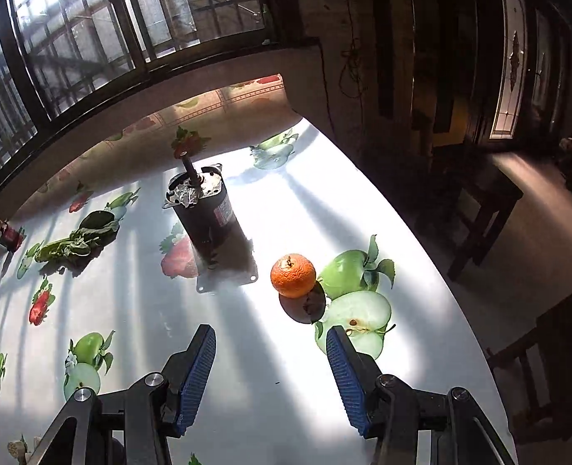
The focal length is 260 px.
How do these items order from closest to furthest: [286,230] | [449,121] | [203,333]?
[203,333], [286,230], [449,121]

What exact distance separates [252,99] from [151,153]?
216 mm

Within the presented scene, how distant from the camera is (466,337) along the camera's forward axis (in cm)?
11.5

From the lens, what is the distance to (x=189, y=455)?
11.8cm

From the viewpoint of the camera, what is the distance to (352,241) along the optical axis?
8.28 inches

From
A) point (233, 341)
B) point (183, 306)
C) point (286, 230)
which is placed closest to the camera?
point (233, 341)

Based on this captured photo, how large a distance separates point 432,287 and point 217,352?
163 millimetres

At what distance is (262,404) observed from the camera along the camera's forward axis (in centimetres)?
14.5

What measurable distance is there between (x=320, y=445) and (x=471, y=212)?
124.8 centimetres

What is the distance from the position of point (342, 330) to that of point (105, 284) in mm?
269

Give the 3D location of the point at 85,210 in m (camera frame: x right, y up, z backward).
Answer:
(-0.373, 0.055, -0.370)

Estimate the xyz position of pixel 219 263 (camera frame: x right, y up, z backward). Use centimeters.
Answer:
(-6.4, -2.9, -23.8)

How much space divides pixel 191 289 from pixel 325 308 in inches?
4.83

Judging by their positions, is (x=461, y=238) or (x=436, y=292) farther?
(x=461, y=238)

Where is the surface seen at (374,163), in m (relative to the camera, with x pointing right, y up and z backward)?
(0.486, 0.387, -1.313)

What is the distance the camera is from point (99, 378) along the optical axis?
0.527 feet

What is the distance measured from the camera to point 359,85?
107.2 cm

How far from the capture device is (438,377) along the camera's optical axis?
11.8cm

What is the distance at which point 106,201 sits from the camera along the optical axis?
1.214 feet

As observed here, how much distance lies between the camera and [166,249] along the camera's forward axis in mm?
261

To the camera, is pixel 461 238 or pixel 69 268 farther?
pixel 461 238

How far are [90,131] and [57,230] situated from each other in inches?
31.04

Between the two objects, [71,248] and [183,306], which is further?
[71,248]
